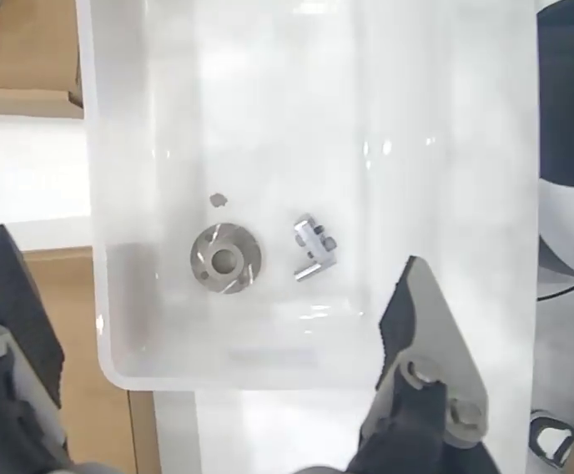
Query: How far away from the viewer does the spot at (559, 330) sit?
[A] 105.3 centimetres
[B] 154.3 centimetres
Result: [A] 105.3 centimetres
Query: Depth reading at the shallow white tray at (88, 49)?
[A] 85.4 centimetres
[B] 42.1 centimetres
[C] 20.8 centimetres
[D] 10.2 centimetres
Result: [C] 20.8 centimetres
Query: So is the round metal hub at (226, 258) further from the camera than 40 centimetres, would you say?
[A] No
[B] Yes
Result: [A] No
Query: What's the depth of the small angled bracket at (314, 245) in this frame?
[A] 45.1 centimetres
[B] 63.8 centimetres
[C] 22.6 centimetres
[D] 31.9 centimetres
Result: [D] 31.9 centimetres
